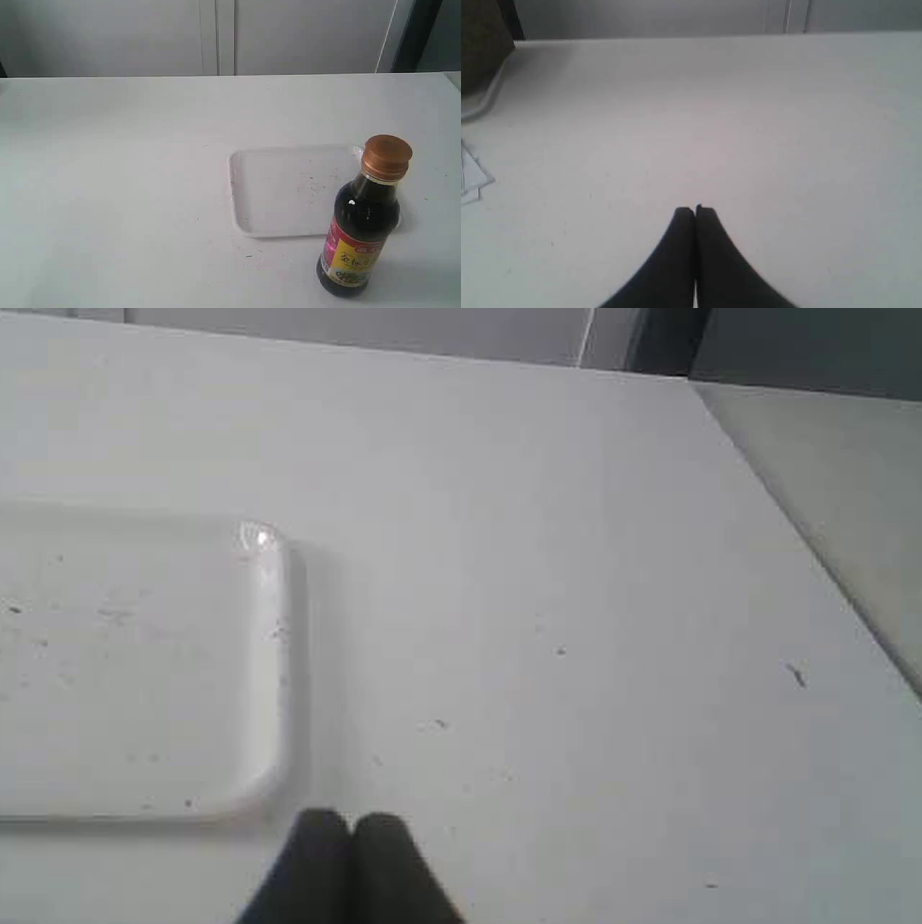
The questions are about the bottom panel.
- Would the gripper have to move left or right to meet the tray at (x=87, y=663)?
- Left for the tray at (x=87, y=663).
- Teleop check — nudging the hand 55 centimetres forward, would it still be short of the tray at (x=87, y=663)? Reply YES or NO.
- NO.
